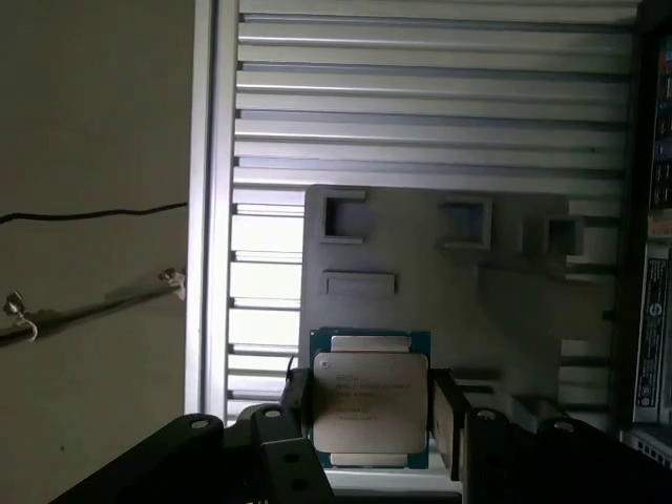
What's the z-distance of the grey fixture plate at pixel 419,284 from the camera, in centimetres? 34.2 cm
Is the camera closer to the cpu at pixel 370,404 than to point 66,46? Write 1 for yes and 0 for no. 1
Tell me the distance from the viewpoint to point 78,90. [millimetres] 1162 mm
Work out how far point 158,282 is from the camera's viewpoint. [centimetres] 117.6 cm
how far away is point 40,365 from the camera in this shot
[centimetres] 120.1 cm
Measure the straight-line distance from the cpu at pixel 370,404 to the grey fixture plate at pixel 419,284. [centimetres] 19.9 cm
